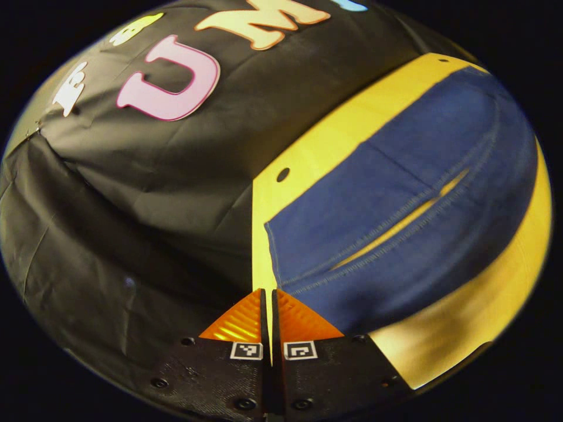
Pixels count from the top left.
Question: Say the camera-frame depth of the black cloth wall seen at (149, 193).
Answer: 0.53 metres

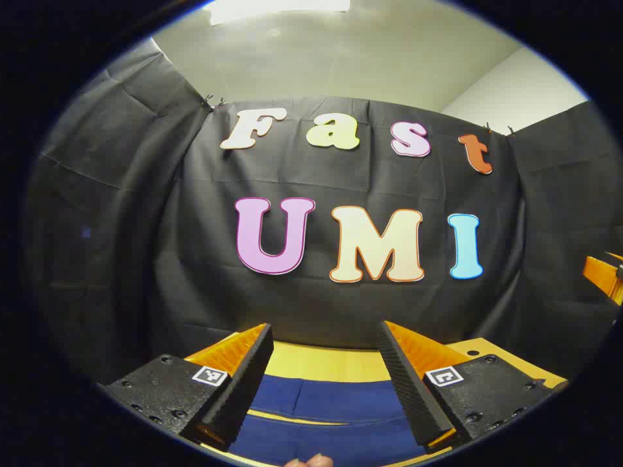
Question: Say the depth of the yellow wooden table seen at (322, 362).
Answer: 0.52 metres

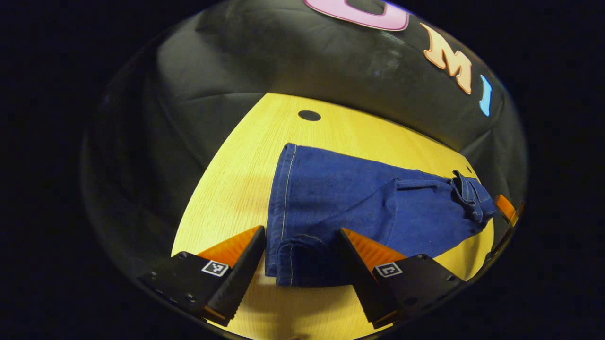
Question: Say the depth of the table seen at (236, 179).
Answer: 0.17 metres

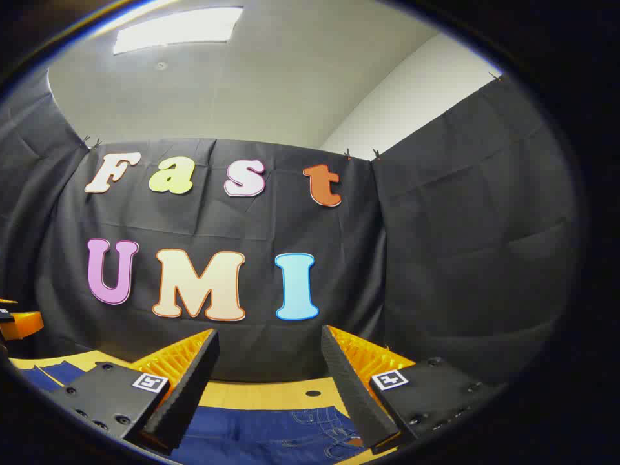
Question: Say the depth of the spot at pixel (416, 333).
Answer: 0.75 metres

